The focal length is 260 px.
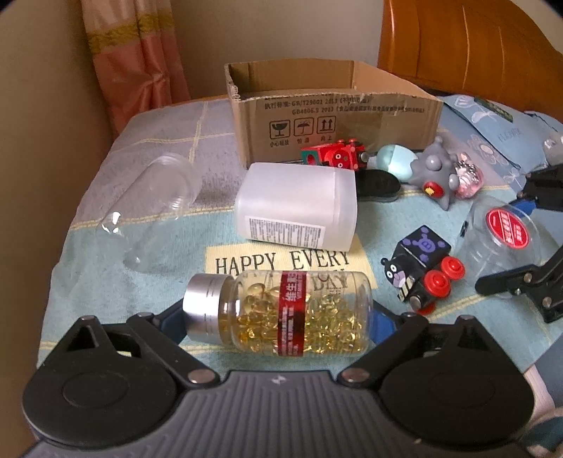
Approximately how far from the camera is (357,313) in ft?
0.358

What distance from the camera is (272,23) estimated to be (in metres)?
0.697

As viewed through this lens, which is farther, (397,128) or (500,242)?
(397,128)

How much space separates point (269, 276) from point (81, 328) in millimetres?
87

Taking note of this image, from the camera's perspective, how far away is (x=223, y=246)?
0.201 metres

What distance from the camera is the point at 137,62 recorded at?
46.9 centimetres

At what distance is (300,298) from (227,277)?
0.124 ft

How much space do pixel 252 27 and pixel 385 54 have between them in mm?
469

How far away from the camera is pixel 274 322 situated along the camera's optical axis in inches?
4.33

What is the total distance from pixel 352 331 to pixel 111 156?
362 mm

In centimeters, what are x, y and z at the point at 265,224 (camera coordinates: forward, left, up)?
(18.0, 0.9, 0.8)

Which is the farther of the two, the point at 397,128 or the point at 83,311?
the point at 397,128

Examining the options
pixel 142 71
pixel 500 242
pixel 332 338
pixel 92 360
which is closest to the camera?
pixel 92 360

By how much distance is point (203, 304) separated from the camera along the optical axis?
0.116 metres

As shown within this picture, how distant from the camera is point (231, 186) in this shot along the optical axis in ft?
0.821

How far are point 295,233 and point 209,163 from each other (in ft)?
0.503

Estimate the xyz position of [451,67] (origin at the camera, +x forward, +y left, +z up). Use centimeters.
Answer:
(67.0, -65.0, 63.3)

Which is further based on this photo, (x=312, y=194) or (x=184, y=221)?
(x=184, y=221)

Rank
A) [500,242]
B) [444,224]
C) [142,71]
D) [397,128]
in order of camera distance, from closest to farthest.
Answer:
[500,242]
[444,224]
[397,128]
[142,71]

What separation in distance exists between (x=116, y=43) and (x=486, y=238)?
74.5cm

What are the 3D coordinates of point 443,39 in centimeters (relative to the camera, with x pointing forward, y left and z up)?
(59.8, -59.8, 71.0)

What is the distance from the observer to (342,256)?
0.632 ft

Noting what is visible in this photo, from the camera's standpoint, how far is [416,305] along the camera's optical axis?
14.8cm
